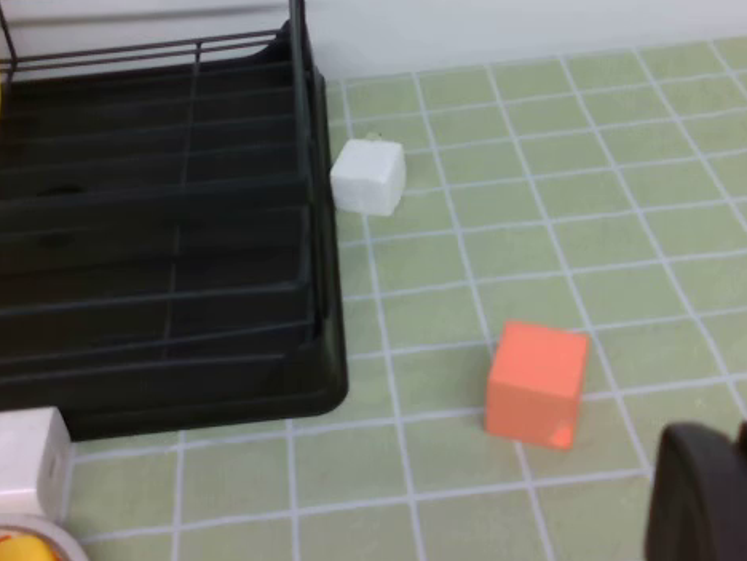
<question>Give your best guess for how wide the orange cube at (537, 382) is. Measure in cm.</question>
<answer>3.8 cm</answer>
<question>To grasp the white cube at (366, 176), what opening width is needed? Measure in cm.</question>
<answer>4.5 cm</answer>
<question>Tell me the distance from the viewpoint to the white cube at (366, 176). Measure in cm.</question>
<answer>53.8 cm</answer>
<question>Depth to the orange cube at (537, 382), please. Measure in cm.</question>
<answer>40.8 cm</answer>
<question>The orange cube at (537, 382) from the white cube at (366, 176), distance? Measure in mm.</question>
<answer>175 mm</answer>
